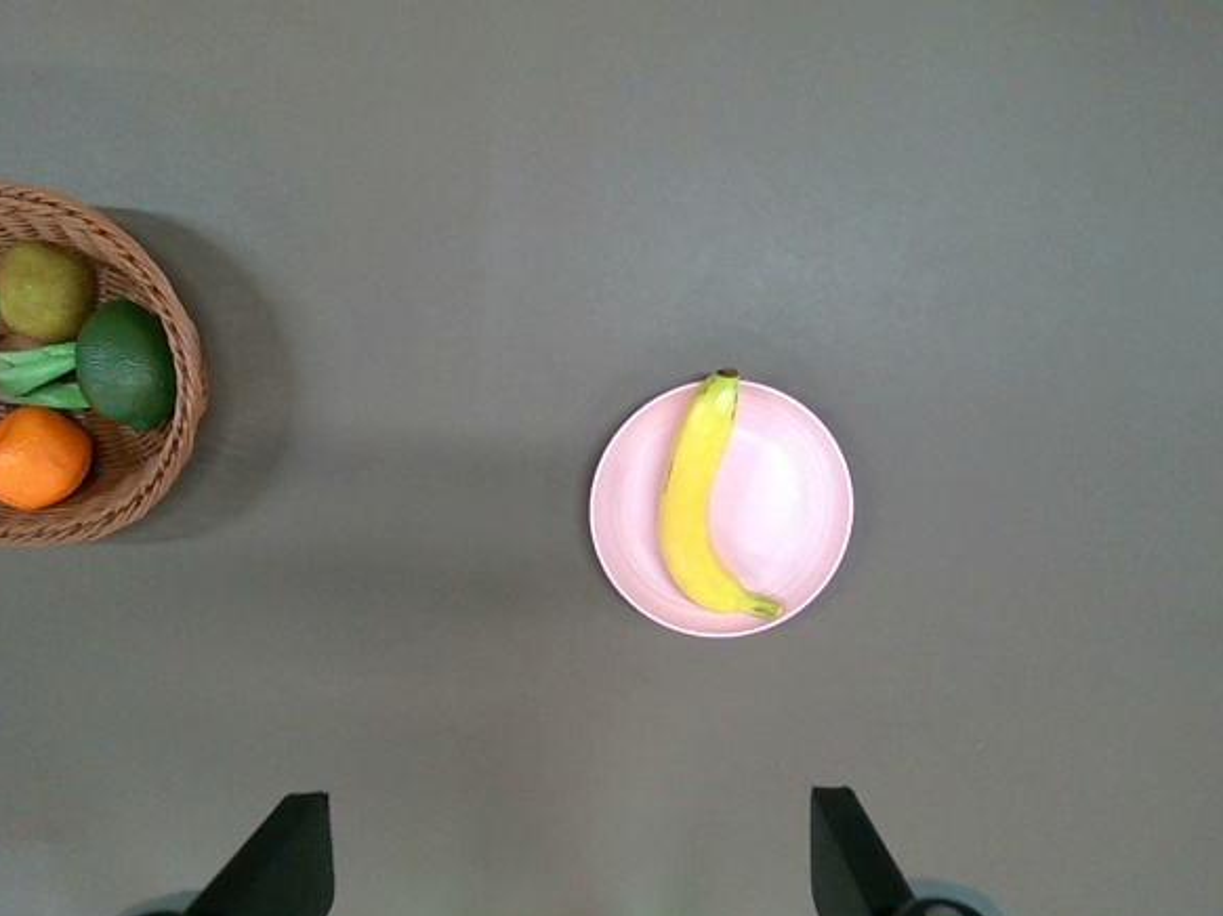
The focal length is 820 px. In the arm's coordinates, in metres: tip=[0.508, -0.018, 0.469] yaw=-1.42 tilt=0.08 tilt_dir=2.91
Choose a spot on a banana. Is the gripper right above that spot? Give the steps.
Banana: pixel (694, 503)
Going straight down, the gripper lands at: (622, 472)
Offset right in the picture ≈ 0.053 m
Offset up in the picture ≈ -0.020 m
Picture right, in the arm's axes = (cos(yaw), sin(yaw)) = (cos(-1.42), sin(-1.42)) = (0.150, -0.989)
Picture up, in the arm's axes = (-sin(yaw), cos(yaw)) = (0.989, 0.150)
Move = offset right × picture right + offset up × picture up = 0.053 × (0.150, -0.989) + (-0.020) × (0.989, 0.150) = (-0.012, -0.055) m
Goal = tip + move = (0.508, -0.018) + (-0.012, -0.055) = (0.496, -0.073) m
Length of the move = √((-0.012)² + (-0.055)²) = 0.056 m
Lined up (within 0.02 m)? 0.056 ≥ 0.02, so no
